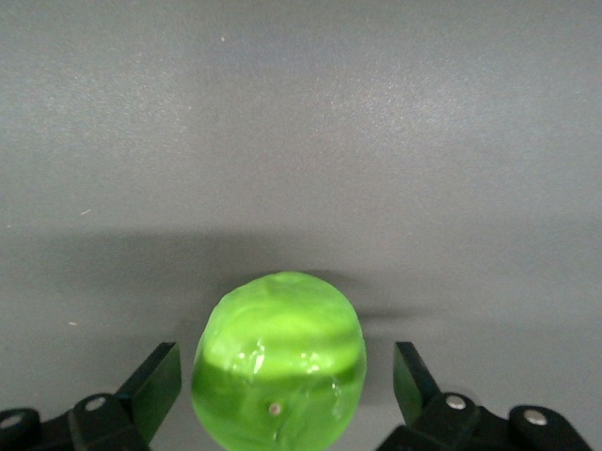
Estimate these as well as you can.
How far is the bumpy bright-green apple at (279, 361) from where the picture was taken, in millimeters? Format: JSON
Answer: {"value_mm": 124}
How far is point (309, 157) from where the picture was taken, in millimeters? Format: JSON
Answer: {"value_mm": 181}
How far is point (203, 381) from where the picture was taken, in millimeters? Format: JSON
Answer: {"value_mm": 132}
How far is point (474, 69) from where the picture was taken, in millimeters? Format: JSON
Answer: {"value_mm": 176}
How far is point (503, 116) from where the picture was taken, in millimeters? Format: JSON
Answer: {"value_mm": 179}
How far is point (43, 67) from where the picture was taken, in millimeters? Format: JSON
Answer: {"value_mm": 173}
